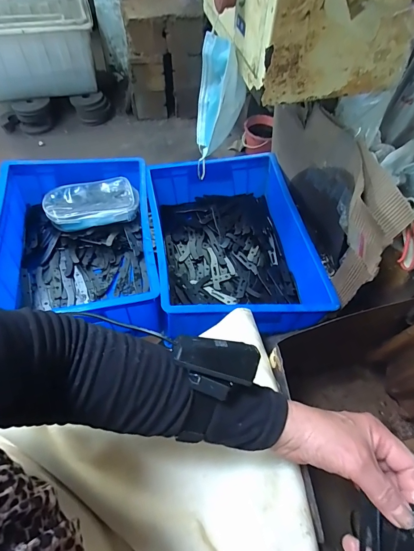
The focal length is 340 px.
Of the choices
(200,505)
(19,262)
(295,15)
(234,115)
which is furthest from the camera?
(19,262)

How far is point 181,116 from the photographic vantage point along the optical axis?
2086 millimetres

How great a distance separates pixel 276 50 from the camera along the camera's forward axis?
372 millimetres

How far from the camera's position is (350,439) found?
0.930ft

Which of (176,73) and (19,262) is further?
(176,73)

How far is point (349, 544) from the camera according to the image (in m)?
0.29

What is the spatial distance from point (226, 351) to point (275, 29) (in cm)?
33.5

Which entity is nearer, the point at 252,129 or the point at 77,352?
the point at 77,352

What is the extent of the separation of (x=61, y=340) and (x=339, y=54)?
43.0cm

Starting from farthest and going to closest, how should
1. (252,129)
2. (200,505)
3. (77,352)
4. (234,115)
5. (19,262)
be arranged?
(252,129)
(19,262)
(234,115)
(200,505)
(77,352)

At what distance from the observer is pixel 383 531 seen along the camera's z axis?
28.4cm

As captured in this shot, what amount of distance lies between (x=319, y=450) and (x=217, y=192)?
0.67m

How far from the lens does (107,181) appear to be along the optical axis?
78.5 cm

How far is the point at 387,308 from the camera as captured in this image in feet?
1.51

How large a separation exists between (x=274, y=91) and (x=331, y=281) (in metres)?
0.33

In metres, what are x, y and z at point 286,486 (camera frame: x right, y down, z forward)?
(0.082, 0.219, 0.350)

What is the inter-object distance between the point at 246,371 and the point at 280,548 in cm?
19.8

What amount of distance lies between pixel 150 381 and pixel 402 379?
443 mm

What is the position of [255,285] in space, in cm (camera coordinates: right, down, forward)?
(10.3, 2.1, 70.9)

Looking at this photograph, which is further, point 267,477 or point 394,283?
point 394,283

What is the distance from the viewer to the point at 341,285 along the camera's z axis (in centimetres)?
57.4

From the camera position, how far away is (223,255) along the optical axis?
765 millimetres

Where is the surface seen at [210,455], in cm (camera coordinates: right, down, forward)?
(0.4, 20.5, 38.5)
